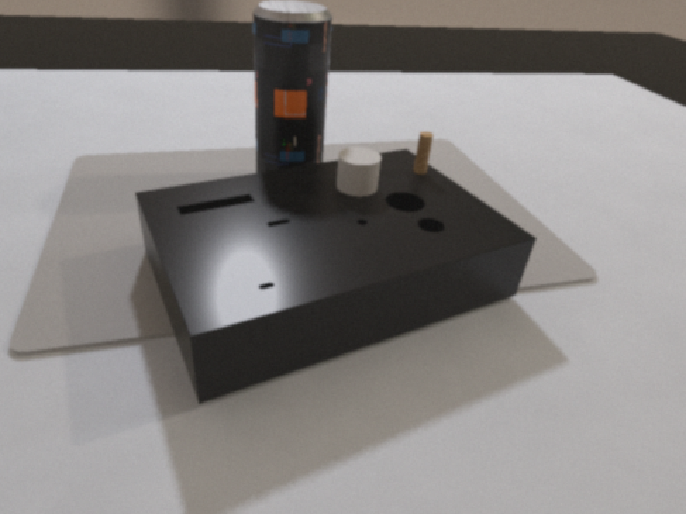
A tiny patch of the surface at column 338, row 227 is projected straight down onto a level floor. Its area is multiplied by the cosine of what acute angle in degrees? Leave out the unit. 0
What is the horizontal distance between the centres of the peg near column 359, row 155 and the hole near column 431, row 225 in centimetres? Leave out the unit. 5.9
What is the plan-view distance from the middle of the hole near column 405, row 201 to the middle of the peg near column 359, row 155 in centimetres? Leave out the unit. 3.4
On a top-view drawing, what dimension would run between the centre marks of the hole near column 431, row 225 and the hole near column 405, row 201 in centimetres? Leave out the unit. 2.8
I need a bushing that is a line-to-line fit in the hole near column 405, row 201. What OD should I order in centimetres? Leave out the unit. 2.5
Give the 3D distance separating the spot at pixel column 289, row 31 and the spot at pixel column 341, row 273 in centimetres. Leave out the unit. 16.8
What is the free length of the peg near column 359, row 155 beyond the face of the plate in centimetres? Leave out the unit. 2.1
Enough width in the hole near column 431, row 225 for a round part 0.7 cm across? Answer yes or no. Yes.
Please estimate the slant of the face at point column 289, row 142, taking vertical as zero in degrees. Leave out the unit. 0
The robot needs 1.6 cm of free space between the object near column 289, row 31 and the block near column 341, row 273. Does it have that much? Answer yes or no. Yes.
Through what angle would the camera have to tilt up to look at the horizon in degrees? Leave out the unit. 36
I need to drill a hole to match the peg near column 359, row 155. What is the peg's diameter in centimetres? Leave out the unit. 2.6
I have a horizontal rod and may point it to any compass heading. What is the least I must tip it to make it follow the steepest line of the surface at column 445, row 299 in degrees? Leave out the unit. 90
